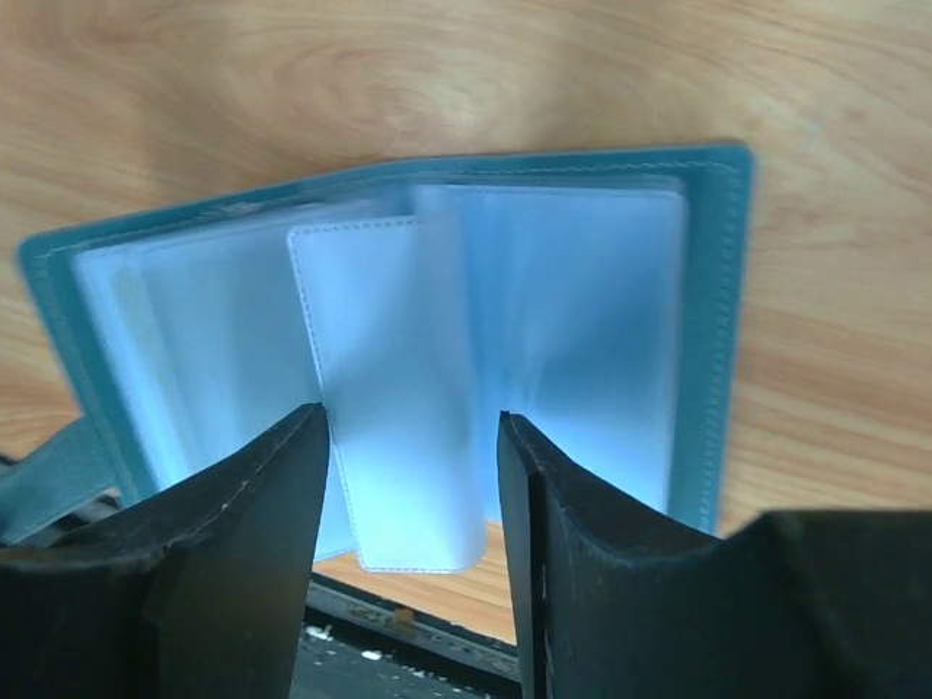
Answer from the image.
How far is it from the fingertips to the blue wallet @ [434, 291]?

About 35 mm from the blue wallet @ [434, 291].

